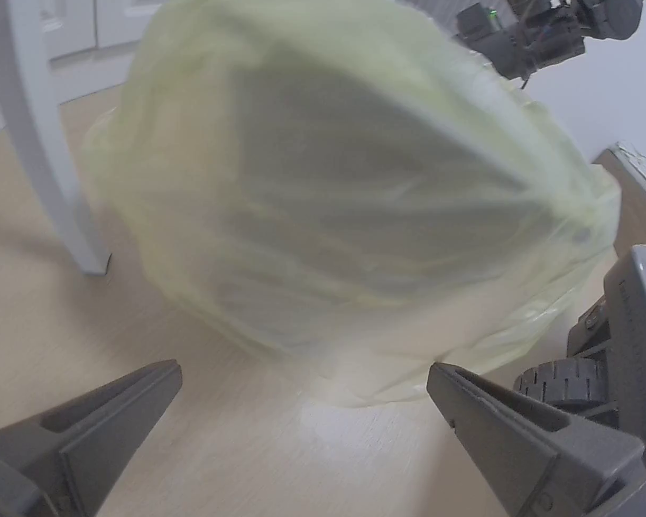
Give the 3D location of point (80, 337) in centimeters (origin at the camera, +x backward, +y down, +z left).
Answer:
(-18.0, 7.4, 20.6)

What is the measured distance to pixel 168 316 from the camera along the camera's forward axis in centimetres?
22.6

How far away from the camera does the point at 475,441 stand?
6.7cm

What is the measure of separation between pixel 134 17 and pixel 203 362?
0.527 meters

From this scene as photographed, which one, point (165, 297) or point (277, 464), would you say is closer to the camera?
point (277, 464)

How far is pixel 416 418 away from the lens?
258mm

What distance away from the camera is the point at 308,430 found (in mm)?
220

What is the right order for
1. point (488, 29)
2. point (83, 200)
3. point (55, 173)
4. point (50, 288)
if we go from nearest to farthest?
point (55, 173)
point (83, 200)
point (50, 288)
point (488, 29)

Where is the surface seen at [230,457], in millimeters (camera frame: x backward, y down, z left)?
(-186, 161, 70)

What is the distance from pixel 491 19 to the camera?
0.213 meters

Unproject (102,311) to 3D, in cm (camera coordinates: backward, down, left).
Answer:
(-20.1, 5.2, 19.7)

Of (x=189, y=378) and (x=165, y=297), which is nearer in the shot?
(x=189, y=378)

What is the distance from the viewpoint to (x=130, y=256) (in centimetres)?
23.8

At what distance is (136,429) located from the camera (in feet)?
0.209

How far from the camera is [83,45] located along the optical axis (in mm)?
250

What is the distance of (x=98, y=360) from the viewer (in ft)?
0.590

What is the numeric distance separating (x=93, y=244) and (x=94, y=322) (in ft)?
0.229

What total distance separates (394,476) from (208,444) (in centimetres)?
17.0

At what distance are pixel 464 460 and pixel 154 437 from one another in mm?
305

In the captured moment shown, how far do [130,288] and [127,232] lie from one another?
0.068 meters

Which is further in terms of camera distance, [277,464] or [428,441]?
[428,441]

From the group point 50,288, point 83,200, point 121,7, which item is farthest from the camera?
point 121,7
